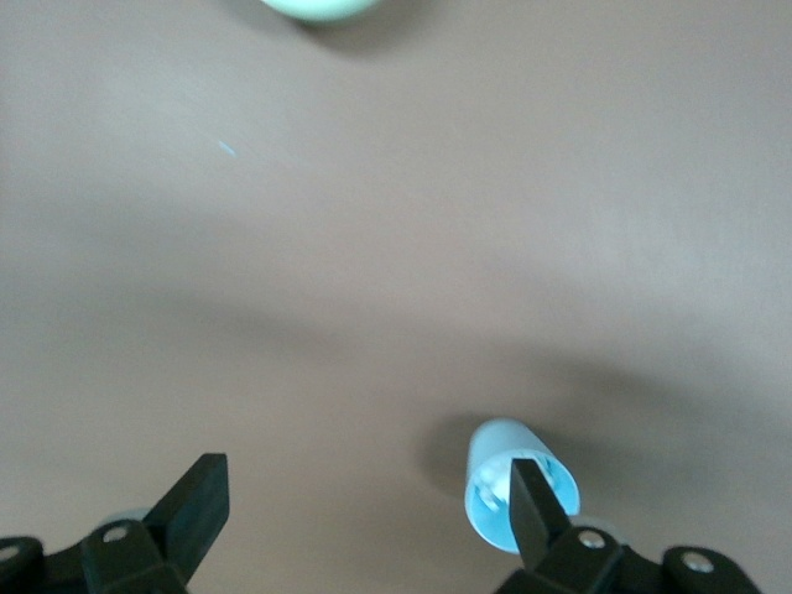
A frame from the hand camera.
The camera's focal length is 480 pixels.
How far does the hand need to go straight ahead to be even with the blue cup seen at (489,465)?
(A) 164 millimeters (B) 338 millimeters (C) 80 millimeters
(A) 164 millimeters
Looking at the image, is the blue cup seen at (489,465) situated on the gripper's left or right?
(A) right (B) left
(A) right
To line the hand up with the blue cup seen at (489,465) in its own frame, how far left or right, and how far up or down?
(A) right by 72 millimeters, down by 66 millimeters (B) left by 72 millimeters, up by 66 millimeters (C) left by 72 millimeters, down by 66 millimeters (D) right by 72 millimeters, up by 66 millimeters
(A) right by 72 millimeters, down by 66 millimeters
